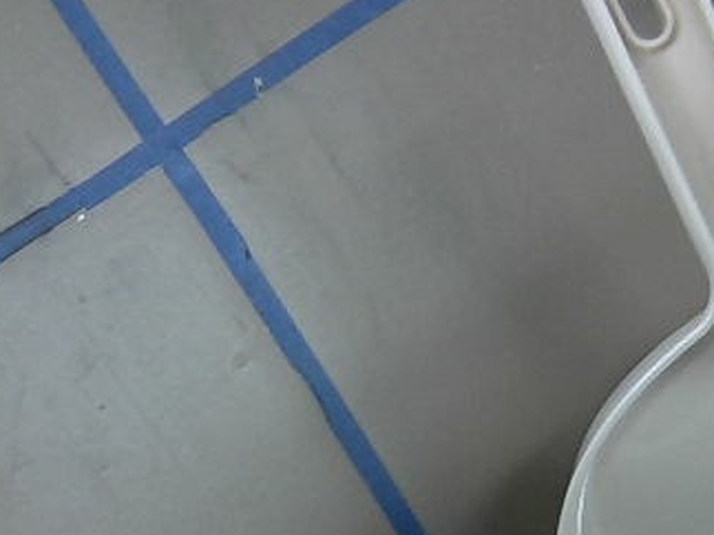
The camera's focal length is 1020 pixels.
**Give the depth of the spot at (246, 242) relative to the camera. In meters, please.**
Around 0.382 m.

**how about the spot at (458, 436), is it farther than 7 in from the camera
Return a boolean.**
True

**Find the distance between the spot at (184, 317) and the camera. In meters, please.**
It's 0.384 m away.

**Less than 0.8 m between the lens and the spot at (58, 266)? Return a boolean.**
True

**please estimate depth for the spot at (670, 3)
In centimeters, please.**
About 37.0 cm.

